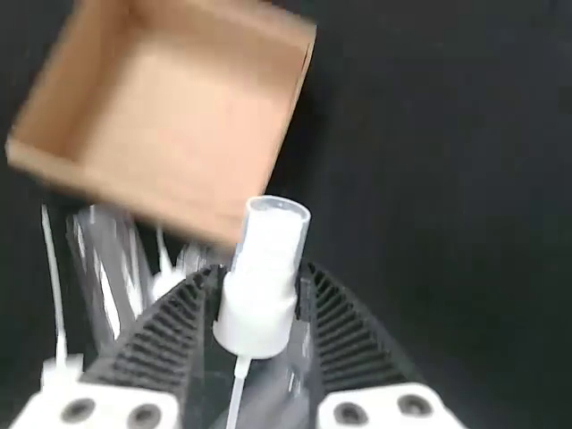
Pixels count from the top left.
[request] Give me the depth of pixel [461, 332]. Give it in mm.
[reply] approximately 297 mm
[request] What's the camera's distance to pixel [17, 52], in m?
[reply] approximately 0.310 m
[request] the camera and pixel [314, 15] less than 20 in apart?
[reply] yes
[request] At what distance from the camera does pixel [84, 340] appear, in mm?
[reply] approximately 273 mm
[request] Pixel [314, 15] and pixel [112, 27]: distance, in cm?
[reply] approximately 16.1 cm
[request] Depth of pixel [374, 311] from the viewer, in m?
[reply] approximately 0.295 m
